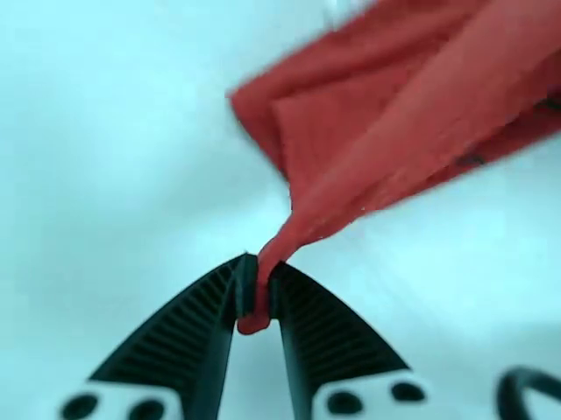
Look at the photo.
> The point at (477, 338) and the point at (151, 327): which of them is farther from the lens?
point at (477, 338)
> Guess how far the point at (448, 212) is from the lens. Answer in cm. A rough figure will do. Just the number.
22
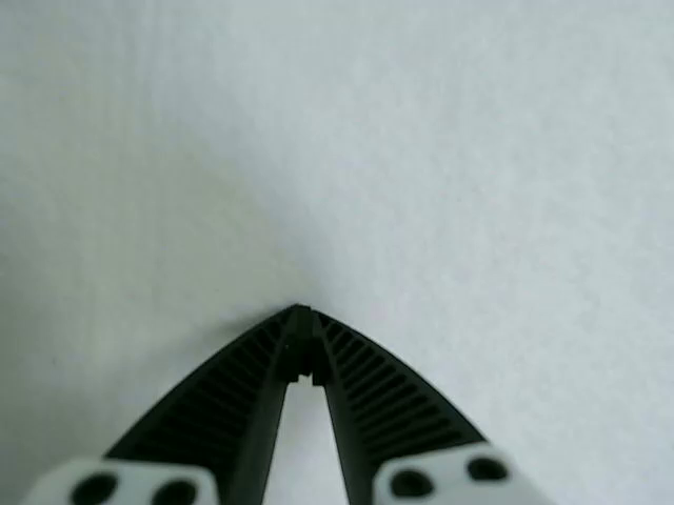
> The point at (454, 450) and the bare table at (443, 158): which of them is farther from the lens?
bare table at (443, 158)
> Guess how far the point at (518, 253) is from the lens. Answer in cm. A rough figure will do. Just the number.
13
